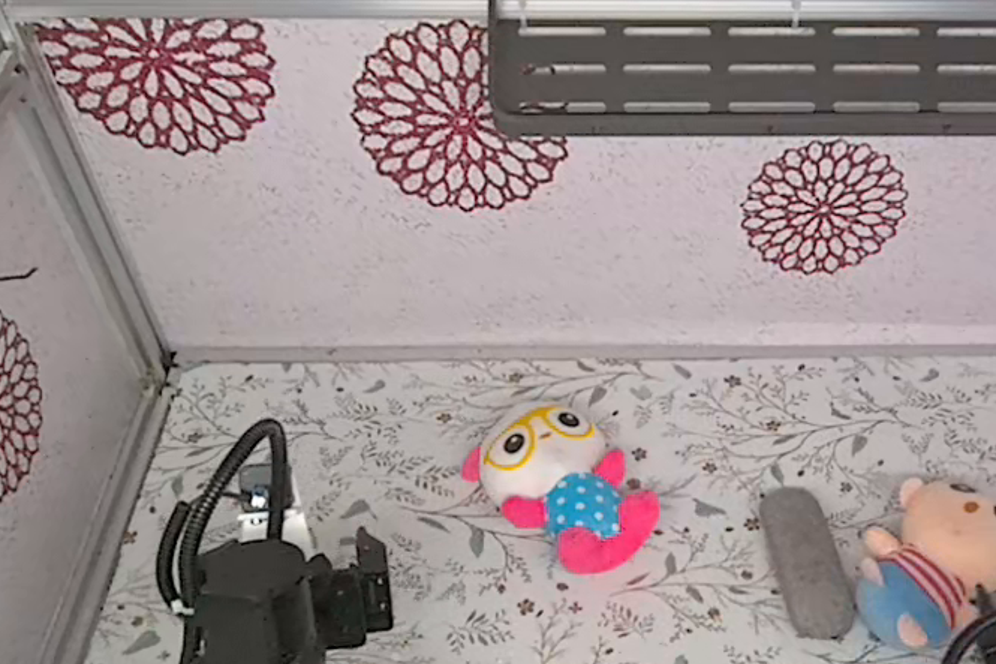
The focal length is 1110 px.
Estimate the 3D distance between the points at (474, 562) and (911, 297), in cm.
56.4
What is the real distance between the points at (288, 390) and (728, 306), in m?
0.49
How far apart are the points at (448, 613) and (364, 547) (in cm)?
25.3
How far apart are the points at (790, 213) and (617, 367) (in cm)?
24.9
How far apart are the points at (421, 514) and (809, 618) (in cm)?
39.2
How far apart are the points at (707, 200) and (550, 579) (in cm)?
41.6
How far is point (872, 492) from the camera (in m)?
1.12
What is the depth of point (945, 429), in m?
1.18
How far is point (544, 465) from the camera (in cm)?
105.0
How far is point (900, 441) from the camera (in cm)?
116.6
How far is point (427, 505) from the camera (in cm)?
111.1
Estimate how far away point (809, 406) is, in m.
1.20
